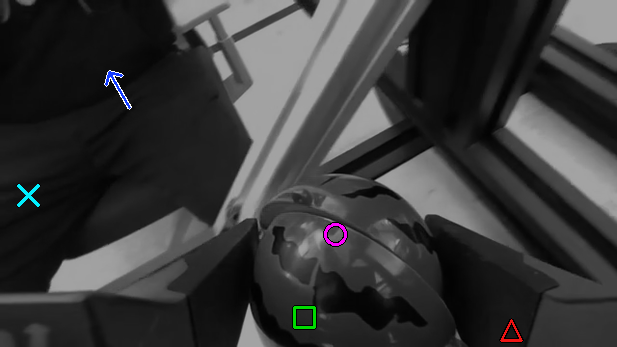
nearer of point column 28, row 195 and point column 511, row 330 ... Point column 511, row 330.
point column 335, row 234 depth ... 7.2 cm.
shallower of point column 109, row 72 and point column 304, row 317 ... Point column 304, row 317.
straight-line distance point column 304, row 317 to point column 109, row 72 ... 52.5 cm.
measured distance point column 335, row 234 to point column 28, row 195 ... 54.6 cm.
